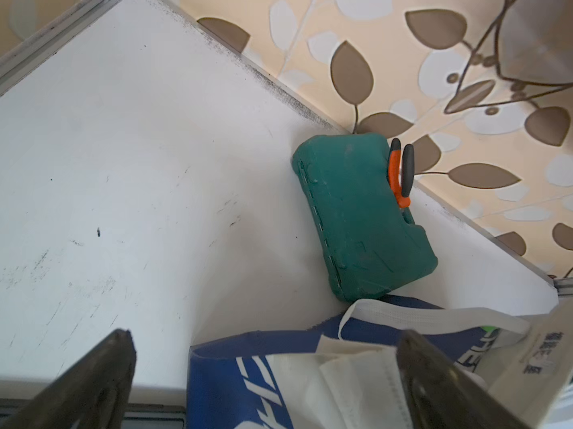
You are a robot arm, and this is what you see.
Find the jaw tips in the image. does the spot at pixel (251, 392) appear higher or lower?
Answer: Lower.
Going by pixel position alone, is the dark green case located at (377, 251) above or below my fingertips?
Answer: Above.
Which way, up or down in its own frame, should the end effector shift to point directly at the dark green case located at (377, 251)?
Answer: Down.
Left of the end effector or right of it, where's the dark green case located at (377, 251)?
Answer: Right.
